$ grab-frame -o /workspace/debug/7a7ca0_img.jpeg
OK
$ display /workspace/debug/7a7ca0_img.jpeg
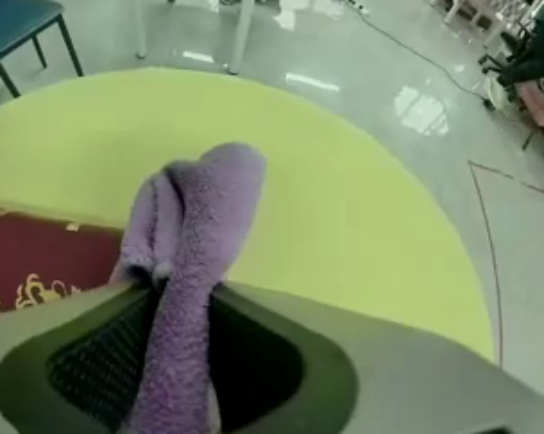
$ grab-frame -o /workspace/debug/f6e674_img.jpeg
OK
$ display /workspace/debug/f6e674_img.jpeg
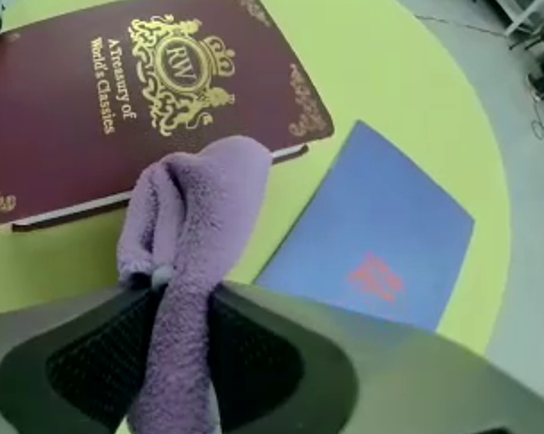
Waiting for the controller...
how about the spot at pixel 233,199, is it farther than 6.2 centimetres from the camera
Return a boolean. true
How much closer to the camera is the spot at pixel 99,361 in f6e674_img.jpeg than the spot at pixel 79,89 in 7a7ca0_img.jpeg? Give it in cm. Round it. 12
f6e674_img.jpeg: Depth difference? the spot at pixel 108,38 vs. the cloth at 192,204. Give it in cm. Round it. 2
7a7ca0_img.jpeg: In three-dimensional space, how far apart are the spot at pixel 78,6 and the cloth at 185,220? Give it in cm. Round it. 198
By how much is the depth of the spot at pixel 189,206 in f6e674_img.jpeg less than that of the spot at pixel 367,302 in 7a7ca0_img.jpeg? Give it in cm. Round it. 11
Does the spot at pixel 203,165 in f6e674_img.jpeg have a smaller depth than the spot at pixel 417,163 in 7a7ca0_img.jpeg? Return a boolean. true
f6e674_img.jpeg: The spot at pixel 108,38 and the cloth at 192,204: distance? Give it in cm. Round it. 13
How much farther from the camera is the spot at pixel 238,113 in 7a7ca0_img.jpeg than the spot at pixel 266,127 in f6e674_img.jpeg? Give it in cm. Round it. 9
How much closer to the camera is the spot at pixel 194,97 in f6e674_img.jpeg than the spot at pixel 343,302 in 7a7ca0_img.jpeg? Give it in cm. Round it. 7
